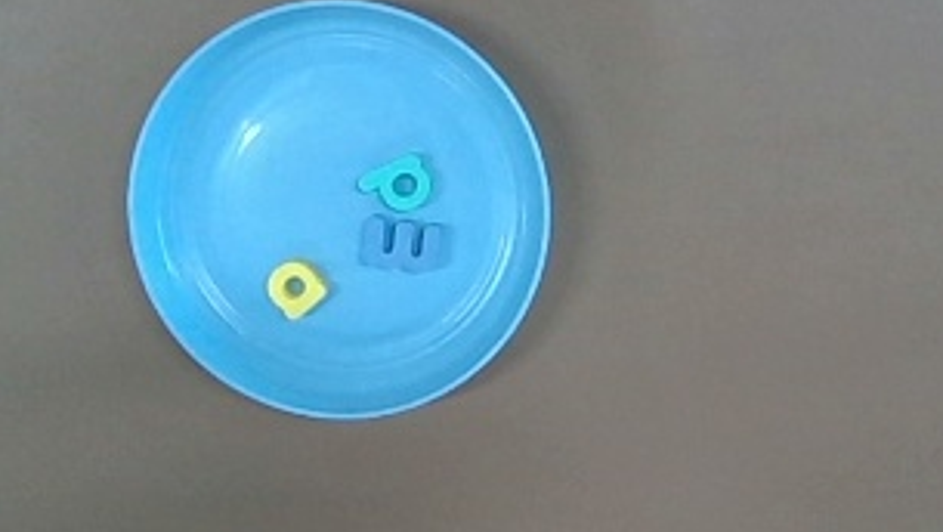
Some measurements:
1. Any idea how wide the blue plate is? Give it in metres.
0.196 m
